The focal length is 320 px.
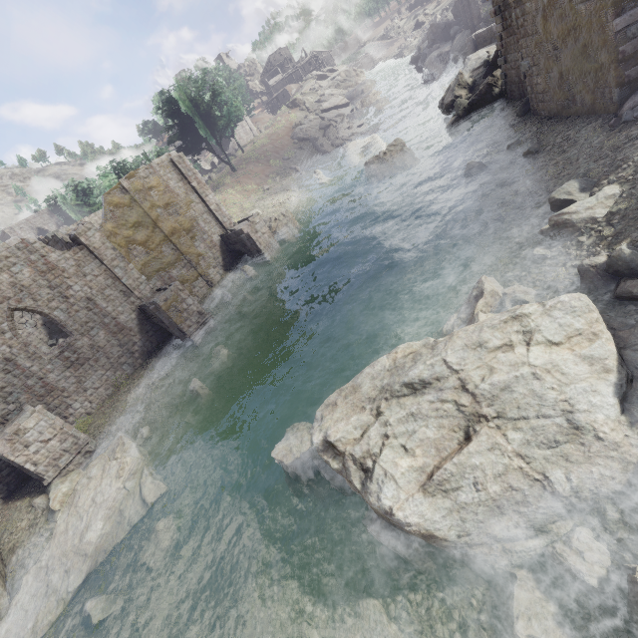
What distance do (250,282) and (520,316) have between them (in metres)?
20.6

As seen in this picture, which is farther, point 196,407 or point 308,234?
point 308,234

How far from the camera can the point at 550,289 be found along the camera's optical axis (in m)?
9.55

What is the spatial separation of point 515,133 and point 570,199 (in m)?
9.34

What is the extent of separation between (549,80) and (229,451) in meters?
22.2

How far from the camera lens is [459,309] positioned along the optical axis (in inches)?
432

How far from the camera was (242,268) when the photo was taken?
25547 millimetres

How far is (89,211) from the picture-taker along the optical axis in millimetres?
46625

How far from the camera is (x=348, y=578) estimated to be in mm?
8156

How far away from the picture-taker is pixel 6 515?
15430mm

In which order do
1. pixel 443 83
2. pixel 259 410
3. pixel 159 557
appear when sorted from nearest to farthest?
1. pixel 159 557
2. pixel 259 410
3. pixel 443 83

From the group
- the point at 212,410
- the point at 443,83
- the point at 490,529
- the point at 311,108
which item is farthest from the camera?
the point at 311,108

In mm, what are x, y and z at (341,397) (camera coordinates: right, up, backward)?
(578, -2016, -8219)

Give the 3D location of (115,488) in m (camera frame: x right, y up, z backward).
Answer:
(-8.71, -7.26, -13.62)

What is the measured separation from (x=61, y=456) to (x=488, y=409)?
19351 mm

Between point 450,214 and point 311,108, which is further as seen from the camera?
point 311,108

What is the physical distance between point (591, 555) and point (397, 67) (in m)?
89.8

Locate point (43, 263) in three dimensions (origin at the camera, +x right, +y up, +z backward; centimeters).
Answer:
(-1582, 318, -1831)

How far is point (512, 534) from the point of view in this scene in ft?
20.7

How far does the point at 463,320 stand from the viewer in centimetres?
1025

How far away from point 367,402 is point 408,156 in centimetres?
2369

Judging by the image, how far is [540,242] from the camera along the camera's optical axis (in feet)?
35.5

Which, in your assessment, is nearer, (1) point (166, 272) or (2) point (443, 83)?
(1) point (166, 272)
